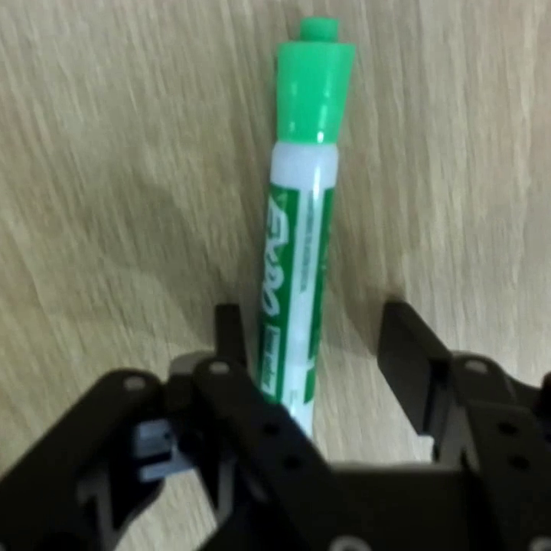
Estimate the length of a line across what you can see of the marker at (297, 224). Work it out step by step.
Actual size ≈ 1.6 cm
Opposite edges: (267, 221), (328, 228)
Apparent size = sqrt((328 - 267)^2 + (228 - 221)^2) = 61 px
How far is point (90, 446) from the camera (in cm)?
9.8
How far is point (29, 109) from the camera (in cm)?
14.9
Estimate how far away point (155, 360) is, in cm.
17.6
